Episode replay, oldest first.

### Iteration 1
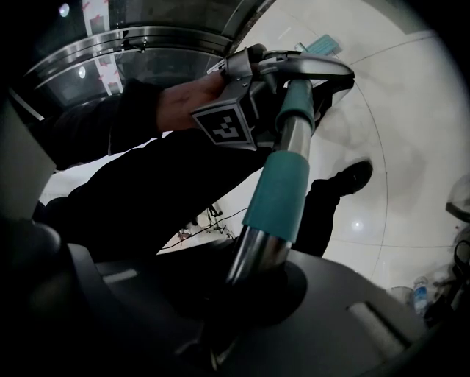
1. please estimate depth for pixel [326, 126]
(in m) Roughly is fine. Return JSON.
{"estimate_m": 0.38}
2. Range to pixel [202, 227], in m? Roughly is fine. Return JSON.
{"estimate_m": 1.62}

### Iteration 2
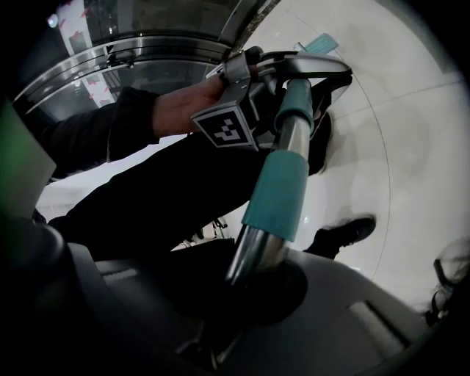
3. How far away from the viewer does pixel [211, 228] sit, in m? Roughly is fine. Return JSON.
{"estimate_m": 1.79}
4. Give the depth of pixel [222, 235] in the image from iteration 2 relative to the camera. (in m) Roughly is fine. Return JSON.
{"estimate_m": 1.74}
